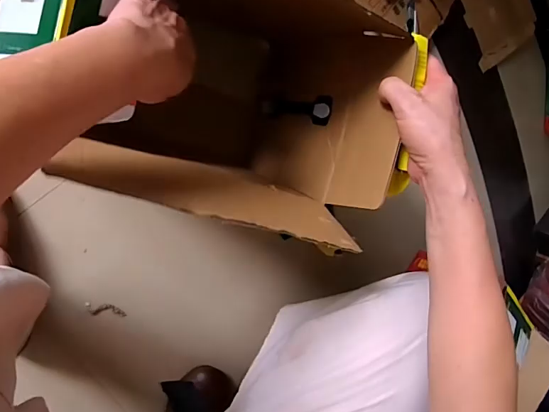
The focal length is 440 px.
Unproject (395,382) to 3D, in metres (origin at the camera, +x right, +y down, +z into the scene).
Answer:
(0.129, 0.165, 0.399)

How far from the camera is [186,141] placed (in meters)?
0.650

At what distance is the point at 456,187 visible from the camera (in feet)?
0.995

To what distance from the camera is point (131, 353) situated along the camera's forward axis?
0.568 metres

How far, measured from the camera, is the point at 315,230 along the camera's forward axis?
34.5 cm

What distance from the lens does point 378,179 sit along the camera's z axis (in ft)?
1.176

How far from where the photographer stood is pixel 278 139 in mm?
532

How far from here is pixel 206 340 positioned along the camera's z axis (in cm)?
60.4

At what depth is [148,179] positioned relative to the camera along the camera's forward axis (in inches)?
11.67

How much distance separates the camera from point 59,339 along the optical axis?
0.519 m

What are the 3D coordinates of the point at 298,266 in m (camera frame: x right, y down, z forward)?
(0.037, 0.086, 0.640)
